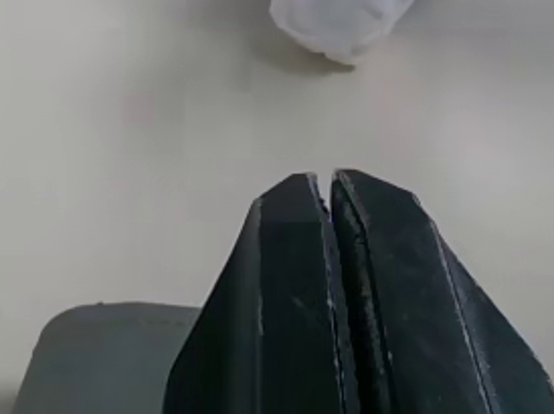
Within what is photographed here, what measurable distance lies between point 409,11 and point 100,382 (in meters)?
0.226

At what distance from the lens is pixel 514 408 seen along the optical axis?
6.4 centimetres

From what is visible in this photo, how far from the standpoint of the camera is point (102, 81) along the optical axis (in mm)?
285

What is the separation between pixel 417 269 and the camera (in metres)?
0.073

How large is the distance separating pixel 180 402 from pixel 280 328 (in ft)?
0.033

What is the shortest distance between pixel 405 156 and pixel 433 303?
0.199m

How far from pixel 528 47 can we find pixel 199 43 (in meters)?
0.131

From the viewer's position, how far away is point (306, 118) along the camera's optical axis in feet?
0.910

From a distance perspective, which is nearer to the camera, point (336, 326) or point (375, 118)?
point (336, 326)

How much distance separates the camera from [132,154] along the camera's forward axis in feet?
0.847

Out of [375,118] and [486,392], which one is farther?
[375,118]

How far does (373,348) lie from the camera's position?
0.066 m

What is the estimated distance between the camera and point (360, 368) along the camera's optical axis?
0.066 m

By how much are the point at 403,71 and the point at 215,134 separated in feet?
0.263

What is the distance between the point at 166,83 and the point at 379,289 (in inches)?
8.96

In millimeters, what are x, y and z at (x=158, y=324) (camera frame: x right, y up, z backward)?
(-25, -24, -170)

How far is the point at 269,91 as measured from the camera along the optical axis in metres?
0.287

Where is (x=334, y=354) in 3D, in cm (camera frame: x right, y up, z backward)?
(0.5, -1.2, -6.5)

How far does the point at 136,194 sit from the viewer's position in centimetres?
24.5

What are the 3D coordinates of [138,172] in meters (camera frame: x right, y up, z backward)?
(-0.044, 0.011, -0.252)
